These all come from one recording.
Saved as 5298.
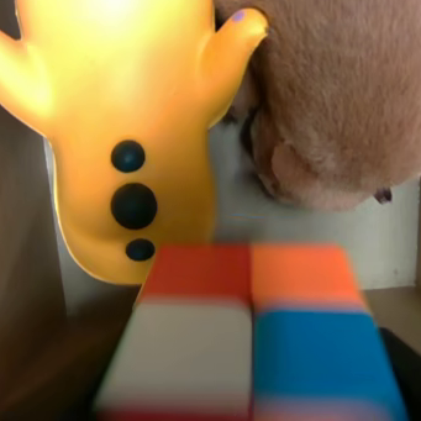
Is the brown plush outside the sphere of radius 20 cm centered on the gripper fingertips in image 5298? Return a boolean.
false
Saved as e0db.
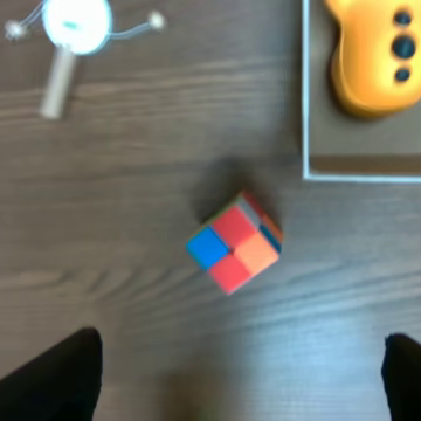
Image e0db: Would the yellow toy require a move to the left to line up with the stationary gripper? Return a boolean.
true
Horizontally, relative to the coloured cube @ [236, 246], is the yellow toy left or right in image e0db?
right
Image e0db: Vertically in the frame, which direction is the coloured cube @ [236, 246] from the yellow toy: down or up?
down
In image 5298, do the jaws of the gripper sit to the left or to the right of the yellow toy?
right
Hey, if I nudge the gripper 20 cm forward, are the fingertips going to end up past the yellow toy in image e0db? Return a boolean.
true
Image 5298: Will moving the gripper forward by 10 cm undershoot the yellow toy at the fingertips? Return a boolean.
false
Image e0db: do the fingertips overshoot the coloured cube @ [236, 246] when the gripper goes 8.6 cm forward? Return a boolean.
false
